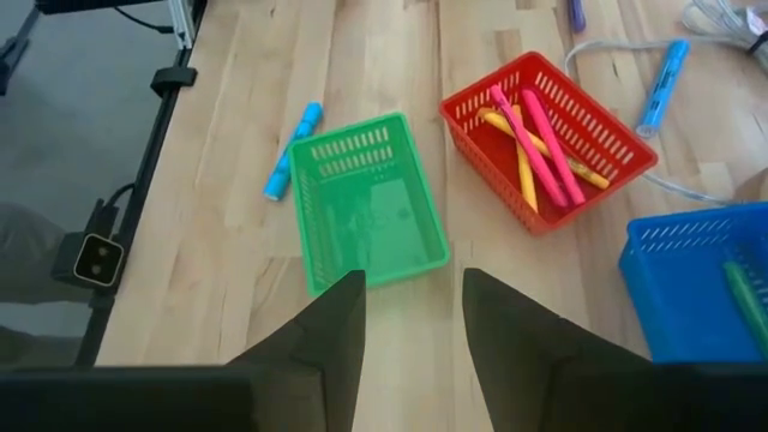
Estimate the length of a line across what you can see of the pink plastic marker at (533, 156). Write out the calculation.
Actual span ≈ 12.9 cm
Edge pixels: (492, 86), (563, 206)
Span in the image = √((563 - 492)² + (206 - 86)²) = 139 px
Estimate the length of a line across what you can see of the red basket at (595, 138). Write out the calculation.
Actual span ≈ 11.5 cm
Edge pixels: (489, 183), (590, 97)
Span in the image = √((590 - 489)² + (183 - 97)²) = 133 px
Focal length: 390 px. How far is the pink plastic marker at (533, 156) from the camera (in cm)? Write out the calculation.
Depth = focal length · actual span / span in the image = 390 · 12.9 / 139 = 36.2 cm
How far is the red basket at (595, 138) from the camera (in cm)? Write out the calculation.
Depth = focal length · actual span / span in the image = 390 · 11.5 / 133 = 33.7 cm
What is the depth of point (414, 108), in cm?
43.1
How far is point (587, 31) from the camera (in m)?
0.439
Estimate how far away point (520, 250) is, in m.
0.350
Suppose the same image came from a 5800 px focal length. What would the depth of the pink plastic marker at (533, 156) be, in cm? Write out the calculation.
Depth = focal length · actual span / span in the image = 5800 · 12.9 / 139 = 538.3 cm
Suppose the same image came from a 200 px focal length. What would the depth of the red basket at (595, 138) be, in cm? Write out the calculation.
Depth = focal length · actual span / span in the image = 200 · 11.5 / 133 = 17.3 cm
